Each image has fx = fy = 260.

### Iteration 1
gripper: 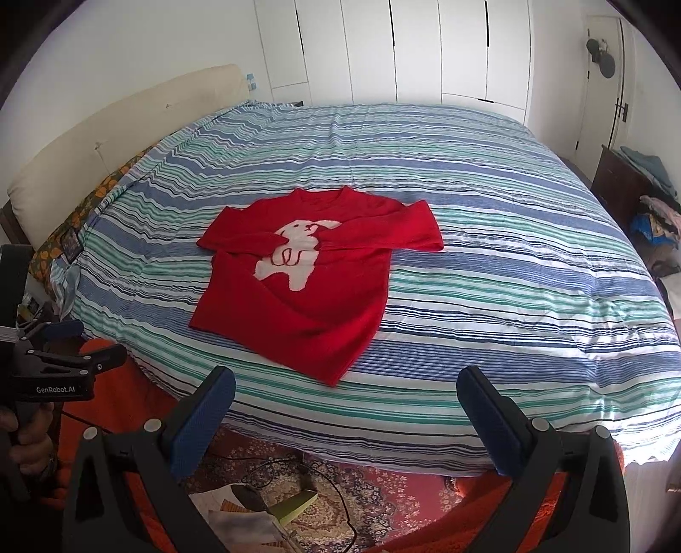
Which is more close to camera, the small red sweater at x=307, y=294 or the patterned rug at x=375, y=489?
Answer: small red sweater

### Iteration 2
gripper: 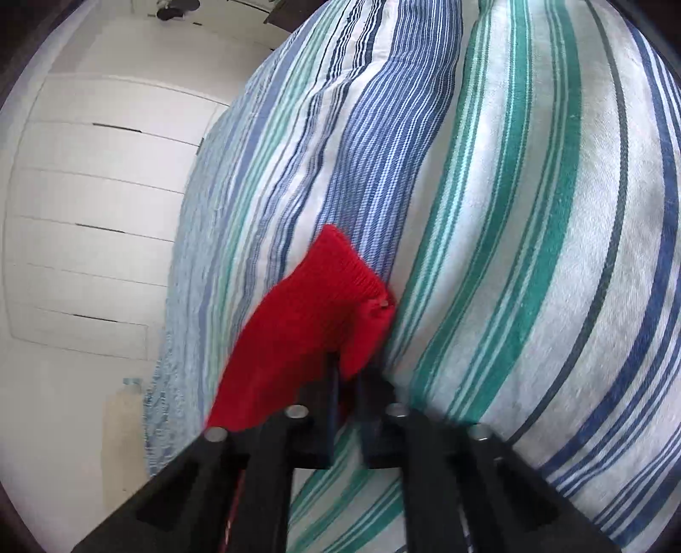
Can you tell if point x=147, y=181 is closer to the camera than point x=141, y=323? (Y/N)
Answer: Y.
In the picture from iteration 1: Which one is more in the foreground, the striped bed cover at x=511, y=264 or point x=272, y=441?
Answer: point x=272, y=441
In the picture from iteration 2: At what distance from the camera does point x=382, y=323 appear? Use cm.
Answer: 9.5
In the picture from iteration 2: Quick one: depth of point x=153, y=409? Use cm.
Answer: 110.2
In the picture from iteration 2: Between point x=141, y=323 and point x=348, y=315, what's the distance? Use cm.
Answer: 237.4
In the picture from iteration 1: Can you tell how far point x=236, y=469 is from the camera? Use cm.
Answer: 59.6
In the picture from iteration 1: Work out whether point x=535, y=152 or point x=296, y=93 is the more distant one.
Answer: point x=296, y=93
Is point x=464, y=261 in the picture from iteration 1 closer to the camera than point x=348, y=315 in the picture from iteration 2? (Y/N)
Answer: N.
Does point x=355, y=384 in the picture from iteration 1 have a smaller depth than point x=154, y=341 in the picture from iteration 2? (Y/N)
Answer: Y.
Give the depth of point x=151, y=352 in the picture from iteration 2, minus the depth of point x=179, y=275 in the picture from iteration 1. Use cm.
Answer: 135.7
